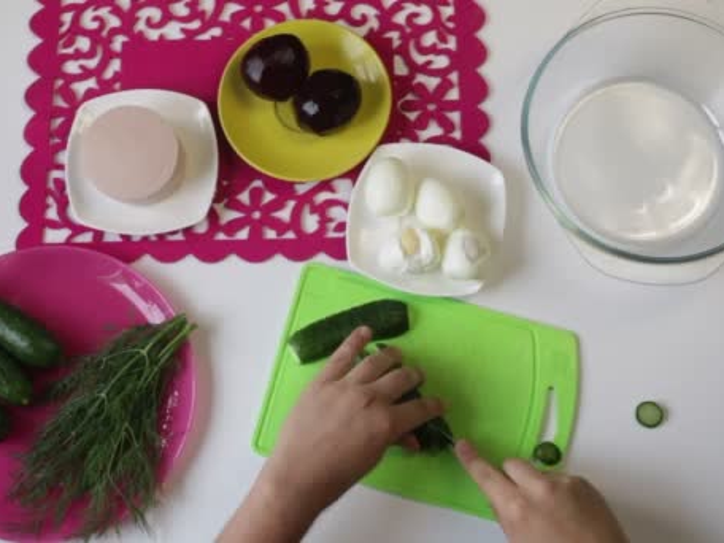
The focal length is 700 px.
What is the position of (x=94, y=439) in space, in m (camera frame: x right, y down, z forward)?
(-0.32, 0.20, 0.83)

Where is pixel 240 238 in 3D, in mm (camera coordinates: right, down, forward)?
(-163, -44, 929)

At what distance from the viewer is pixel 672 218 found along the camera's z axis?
922mm

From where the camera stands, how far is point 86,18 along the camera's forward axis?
984 millimetres

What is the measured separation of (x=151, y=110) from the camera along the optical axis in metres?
0.90

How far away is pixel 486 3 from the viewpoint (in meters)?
0.99

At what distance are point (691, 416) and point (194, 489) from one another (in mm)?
628

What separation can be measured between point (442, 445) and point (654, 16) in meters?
0.61

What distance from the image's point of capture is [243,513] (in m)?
0.77

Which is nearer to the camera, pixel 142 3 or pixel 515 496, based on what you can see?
pixel 515 496

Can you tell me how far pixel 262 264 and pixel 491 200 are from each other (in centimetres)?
31

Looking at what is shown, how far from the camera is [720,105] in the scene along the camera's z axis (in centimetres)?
94

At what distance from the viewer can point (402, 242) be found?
87cm

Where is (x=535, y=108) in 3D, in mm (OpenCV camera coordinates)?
(226, -212, 925)

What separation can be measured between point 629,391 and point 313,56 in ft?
1.98

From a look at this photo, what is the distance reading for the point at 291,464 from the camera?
0.78 metres

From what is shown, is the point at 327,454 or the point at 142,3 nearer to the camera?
the point at 327,454

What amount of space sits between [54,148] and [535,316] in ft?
2.27

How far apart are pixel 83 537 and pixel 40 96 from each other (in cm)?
59

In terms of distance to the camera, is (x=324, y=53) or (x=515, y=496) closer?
(x=515, y=496)

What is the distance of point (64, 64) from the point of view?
3.19 ft
